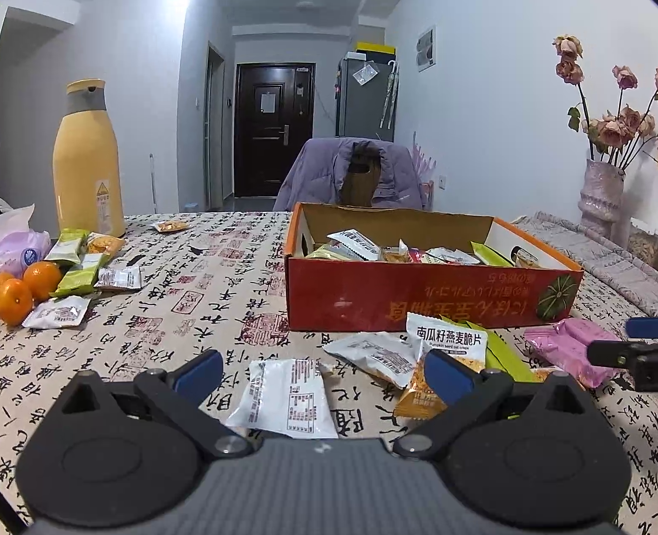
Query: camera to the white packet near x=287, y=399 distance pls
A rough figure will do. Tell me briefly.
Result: Looking through the camera, the white packet near x=287, y=399 is about 18 cm away.
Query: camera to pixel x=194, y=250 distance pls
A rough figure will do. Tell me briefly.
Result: Looking through the camera, pixel x=194, y=250 is about 45 cm away.
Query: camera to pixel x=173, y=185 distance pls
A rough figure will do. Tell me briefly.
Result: Looking through the camera, pixel x=173, y=185 is about 246 cm away.
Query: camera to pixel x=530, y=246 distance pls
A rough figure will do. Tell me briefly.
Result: Looking through the camera, pixel x=530, y=246 is about 38 cm away.
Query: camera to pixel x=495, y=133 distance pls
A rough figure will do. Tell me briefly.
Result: Looking through the camera, pixel x=495, y=133 is about 126 cm away.
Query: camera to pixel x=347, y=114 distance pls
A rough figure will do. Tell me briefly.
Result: Looking through the camera, pixel x=347, y=114 is about 284 cm away.
